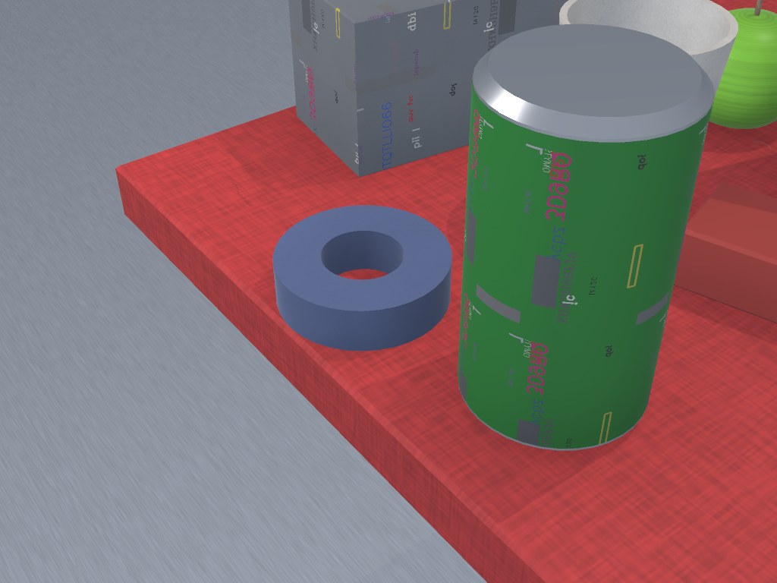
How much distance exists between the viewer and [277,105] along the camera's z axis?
228.9 centimetres

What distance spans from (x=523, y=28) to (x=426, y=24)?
0.178 feet

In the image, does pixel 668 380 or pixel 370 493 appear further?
pixel 370 493

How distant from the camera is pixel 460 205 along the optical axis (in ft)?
1.445

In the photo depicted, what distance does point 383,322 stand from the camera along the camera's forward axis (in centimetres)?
35.7

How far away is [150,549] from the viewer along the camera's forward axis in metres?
1.309

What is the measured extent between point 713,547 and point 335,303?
5.89 inches

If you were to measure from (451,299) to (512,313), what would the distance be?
9.6 centimetres

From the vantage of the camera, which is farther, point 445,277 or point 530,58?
point 445,277

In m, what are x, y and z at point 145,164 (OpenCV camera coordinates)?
(-0.115, -0.060, 0.470)

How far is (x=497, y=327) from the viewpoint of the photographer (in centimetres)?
30.1

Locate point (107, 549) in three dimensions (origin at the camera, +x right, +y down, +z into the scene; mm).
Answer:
(-371, 341, 1308)

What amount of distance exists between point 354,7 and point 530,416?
0.668 feet

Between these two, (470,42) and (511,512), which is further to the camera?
(470,42)

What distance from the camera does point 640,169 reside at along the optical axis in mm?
256

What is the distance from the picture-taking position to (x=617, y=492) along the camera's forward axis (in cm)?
31.1

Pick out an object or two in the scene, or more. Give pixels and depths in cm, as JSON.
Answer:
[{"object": "can", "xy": [574, 228], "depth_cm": 26.7}]

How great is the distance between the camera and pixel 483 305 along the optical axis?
302 mm
